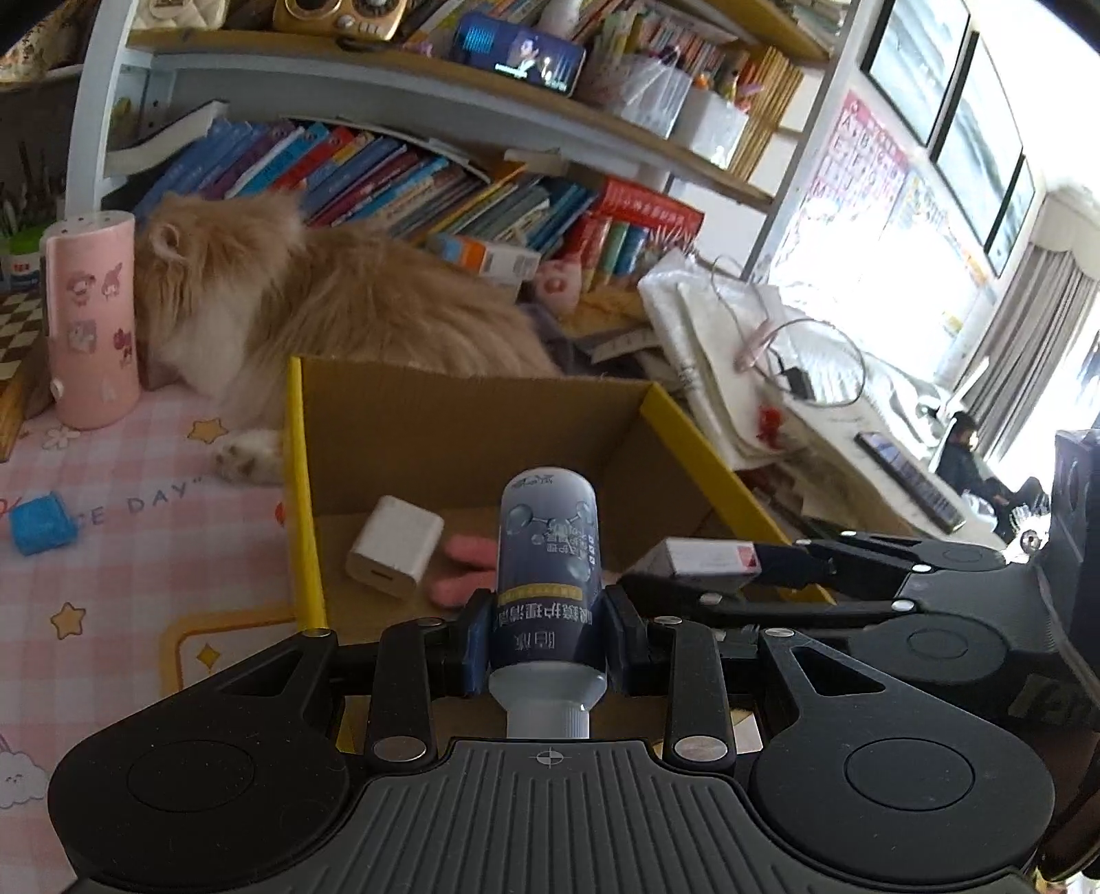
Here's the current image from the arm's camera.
### At which pixel can you see a white cap, and how far away, in cm?
(548, 718), 10.9 cm

### At which pixel can you see a fluffy ginger cat, and how far away, in cm?
(329, 303), 36.5 cm

### Locate the open yellow-rimmed cardboard box with one point.
(474, 419)

### Give me the width of the white charger block, please. Use cm. Digits only.
4.3

